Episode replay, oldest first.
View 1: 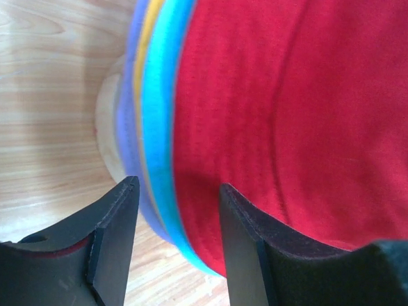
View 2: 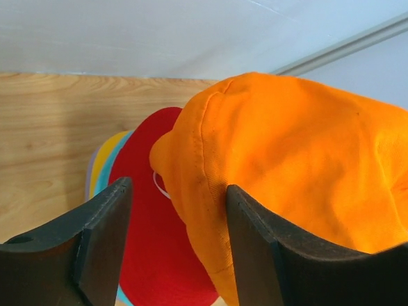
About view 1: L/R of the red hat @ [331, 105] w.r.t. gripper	right
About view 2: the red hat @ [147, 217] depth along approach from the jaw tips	0.05 meters
